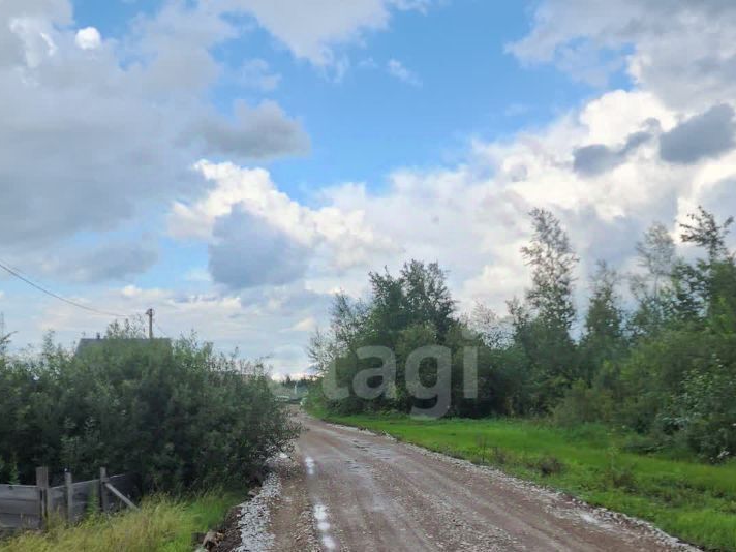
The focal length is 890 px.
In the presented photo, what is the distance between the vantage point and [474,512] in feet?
45.8

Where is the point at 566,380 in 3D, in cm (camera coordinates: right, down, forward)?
(1016, 535, 4522)

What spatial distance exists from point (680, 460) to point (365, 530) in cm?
1145

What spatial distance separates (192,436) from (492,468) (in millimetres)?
7069

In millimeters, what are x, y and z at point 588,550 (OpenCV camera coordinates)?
(2657, 3301, 10664)

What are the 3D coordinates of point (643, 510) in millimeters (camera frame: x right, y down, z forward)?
(4158, 3531, 13366)

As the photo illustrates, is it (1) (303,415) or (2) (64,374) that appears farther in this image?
(1) (303,415)

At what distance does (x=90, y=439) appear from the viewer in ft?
55.7

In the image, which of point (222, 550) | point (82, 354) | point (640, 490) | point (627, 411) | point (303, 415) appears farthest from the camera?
point (303, 415)

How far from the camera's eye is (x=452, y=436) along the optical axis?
102ft

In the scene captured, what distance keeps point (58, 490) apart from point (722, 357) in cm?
1922

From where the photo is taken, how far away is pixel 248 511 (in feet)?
49.8

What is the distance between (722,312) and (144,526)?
23.6 metres

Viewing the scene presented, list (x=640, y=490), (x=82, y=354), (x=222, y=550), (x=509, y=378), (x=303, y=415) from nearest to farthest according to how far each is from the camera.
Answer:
(x=222, y=550)
(x=640, y=490)
(x=82, y=354)
(x=509, y=378)
(x=303, y=415)

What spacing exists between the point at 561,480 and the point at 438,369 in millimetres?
31411

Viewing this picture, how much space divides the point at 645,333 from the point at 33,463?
27.6 meters

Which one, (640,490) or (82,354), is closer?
(640,490)

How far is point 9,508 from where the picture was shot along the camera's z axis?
44.0ft

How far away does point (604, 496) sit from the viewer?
15.0 meters

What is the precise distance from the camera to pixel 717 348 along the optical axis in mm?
25986

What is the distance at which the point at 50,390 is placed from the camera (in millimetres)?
17616

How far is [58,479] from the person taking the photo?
17.3m

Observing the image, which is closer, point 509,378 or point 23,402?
point 23,402
